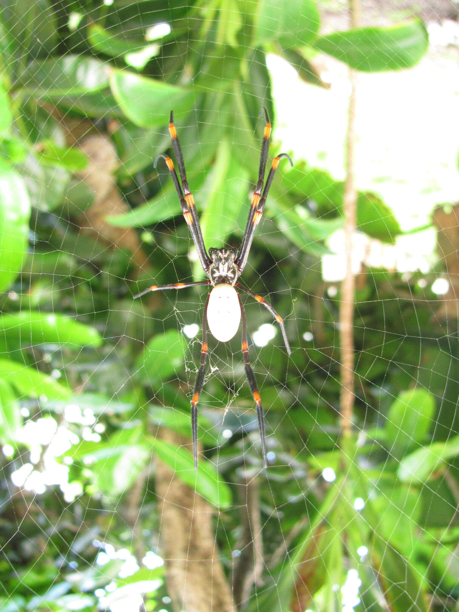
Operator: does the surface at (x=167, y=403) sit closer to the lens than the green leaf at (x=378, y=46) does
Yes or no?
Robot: no
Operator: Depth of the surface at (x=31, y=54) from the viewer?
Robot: 44.8 centimetres from the camera.
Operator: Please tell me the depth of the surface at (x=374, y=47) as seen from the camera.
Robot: 41.3 centimetres, roughly.
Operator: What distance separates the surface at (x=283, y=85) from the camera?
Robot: Close to 47.2 centimetres.
